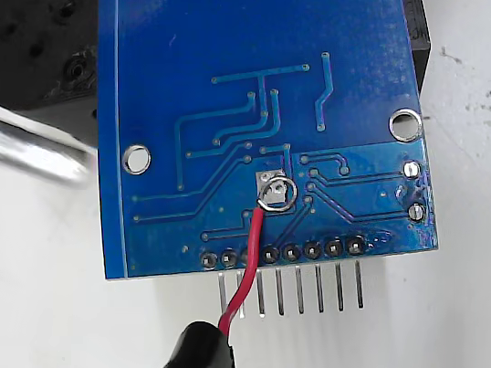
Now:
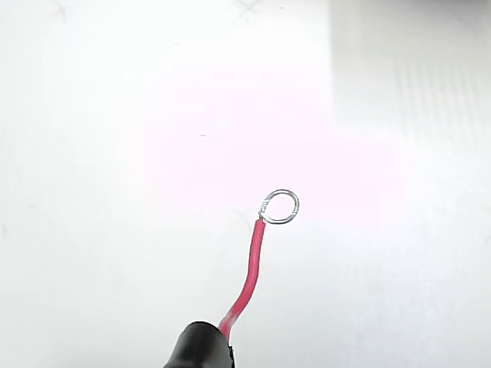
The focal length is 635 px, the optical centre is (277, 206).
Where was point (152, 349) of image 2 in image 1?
out of view
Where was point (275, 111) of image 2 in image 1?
[105, 367]
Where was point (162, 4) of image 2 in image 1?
out of view
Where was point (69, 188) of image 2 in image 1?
out of view
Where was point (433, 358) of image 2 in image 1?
out of view
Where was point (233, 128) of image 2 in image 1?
out of view
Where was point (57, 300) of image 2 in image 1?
out of view
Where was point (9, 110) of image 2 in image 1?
out of view
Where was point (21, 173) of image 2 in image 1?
out of view
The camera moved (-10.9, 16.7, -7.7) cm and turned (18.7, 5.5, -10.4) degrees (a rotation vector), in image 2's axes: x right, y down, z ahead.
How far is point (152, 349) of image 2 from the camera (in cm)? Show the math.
Same point in image 1: out of view, so can't triangulate
Estimated depth ~ 23.6 cm
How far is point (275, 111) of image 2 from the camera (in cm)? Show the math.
Same point in image 1: (105, 367)
Lens distortion: too large to triangulate
Estimated depth ~ 28.1 cm
